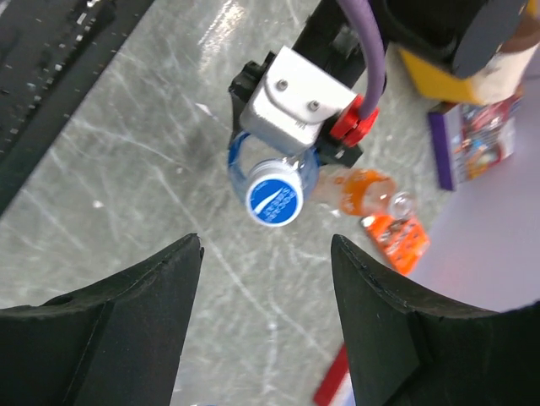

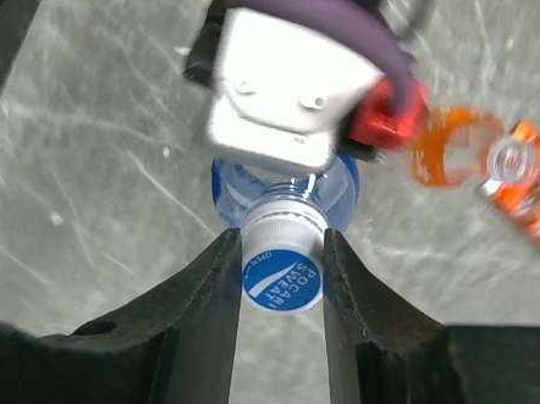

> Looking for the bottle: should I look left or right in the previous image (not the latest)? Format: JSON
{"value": "right"}
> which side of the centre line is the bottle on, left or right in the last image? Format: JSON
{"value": "right"}
